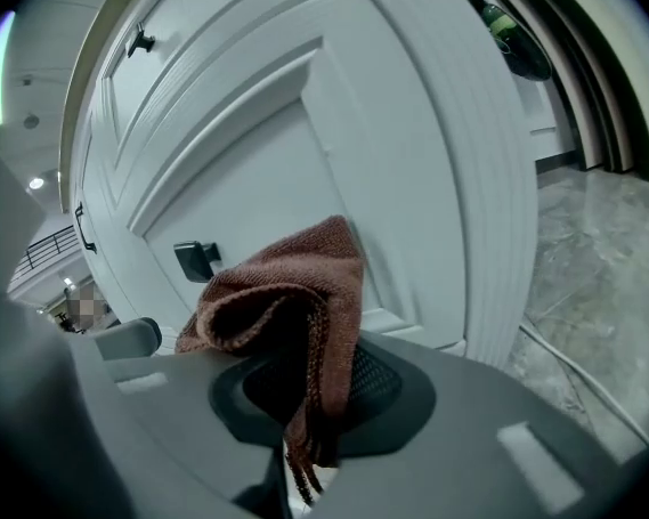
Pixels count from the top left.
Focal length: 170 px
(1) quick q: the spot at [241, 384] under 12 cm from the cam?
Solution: yes
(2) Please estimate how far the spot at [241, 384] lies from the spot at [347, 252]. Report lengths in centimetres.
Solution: It comes to 8.2 cm.
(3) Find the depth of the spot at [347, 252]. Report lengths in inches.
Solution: 3.9 in from the camera.
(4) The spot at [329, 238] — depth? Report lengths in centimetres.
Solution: Depth: 9.7 cm.
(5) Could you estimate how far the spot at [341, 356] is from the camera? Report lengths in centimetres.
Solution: 8.5 cm, roughly.
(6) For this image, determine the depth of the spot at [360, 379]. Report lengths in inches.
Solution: It's roughly 3.2 in from the lens.
